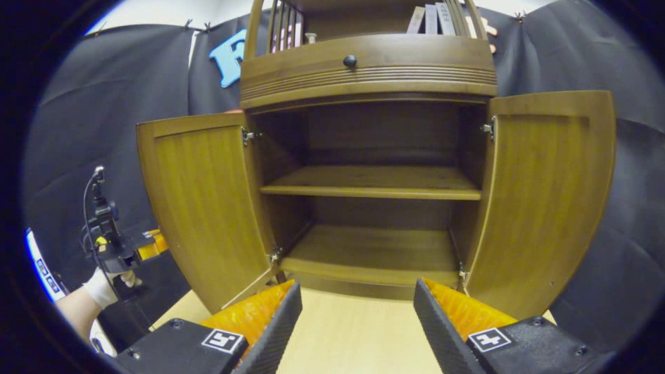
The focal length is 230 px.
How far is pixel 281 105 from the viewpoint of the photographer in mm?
462

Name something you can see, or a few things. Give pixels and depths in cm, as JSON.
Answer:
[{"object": "knobbed drawer", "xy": [349, 62], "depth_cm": 37.3}, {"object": "inner shelf", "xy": [371, 183], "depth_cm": 53.5}, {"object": "pale wooden floor", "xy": [354, 353], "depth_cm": 38.5}]

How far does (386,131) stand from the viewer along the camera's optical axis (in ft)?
2.46

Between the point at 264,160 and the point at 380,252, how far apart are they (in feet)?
1.55

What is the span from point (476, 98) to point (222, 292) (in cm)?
71.1

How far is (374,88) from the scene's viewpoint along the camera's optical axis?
38.7 centimetres

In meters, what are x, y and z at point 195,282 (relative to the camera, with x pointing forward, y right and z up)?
(0.359, -0.287, -0.215)

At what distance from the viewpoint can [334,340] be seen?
1.435 ft

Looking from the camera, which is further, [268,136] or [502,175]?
[268,136]

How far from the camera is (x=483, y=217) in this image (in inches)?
14.43

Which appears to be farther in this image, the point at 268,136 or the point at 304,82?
the point at 268,136

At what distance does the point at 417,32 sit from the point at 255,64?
1.590 ft

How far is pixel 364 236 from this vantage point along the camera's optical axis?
2.593ft

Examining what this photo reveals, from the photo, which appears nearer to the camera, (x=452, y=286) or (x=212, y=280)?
(x=212, y=280)

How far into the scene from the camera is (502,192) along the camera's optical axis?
299mm

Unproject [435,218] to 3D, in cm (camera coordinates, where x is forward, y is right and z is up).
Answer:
(77.9, 39.2, -13.5)

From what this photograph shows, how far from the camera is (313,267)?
621 millimetres

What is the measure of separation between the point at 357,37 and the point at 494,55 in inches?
33.98
